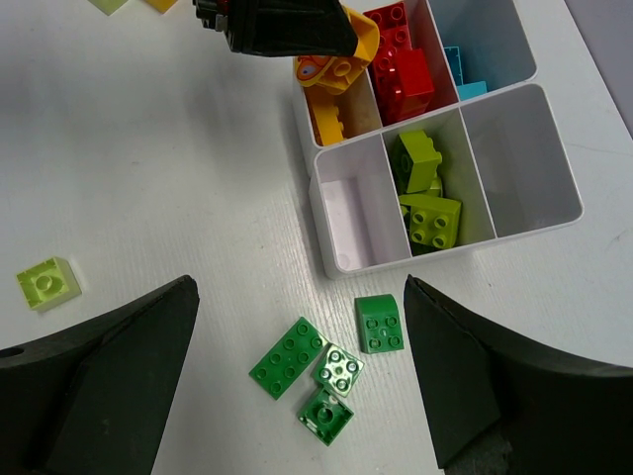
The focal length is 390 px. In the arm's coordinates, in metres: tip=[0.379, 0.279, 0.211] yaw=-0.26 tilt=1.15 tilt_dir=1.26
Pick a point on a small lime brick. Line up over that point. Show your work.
Small lime brick: at (49, 284)
Where the gripper would land: (282, 319)
Gap right in the picture: about -0.185 m
Gap up in the picture: about 0.022 m
Picture right, in the arm's axes = (cos(yaw), sin(yaw)) = (cos(-0.26), sin(-0.26)) = (0.966, -0.257)
Picture up, in the arm's axes = (-sin(yaw), cos(yaw)) = (0.257, 0.966)
Move = gap right * picture right + gap up * picture up = -0.185 * (0.966, -0.257) + 0.022 * (0.257, 0.966) = (-0.173, 0.069) m
New position = tip + move = (0.379, 0.279) + (-0.173, 0.069) = (0.206, 0.348) m
Length of the move = sqrt((-0.173)^2 + 0.069^2) = 0.186 m
Already lined up (within 0.02 m)? 0.186 >= 0.02, so no
